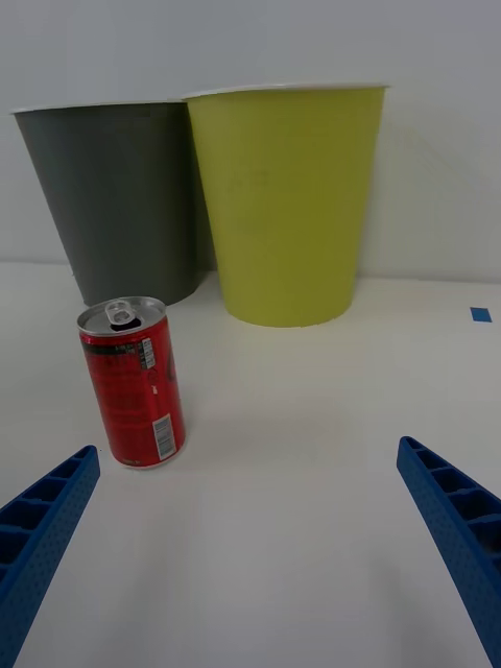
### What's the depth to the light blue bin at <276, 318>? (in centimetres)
not in this picture

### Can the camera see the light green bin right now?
yes

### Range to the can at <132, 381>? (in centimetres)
roughly 23.7 cm

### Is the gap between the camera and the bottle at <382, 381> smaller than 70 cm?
no bottle in this image

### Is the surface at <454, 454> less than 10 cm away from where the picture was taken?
no

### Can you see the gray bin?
yes

